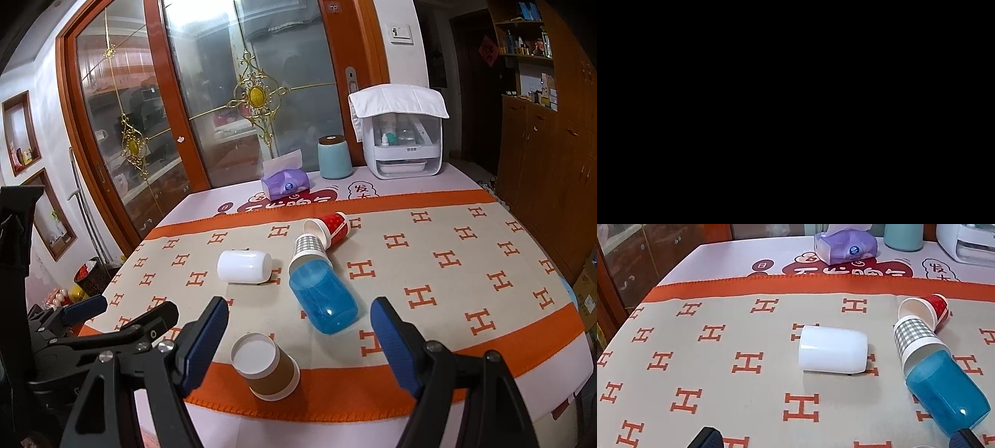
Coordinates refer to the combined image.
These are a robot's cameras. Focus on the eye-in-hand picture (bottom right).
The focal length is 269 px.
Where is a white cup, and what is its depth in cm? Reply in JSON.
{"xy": [833, 349], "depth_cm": 35.5}
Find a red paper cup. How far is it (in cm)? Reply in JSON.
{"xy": [928, 309], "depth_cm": 39.3}
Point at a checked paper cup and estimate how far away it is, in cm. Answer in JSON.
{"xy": [913, 334], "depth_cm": 35.8}
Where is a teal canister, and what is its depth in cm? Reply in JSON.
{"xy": [903, 227], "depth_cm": 64.7}
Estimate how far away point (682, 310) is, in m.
0.508
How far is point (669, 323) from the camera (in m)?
0.479
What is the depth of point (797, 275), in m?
0.591
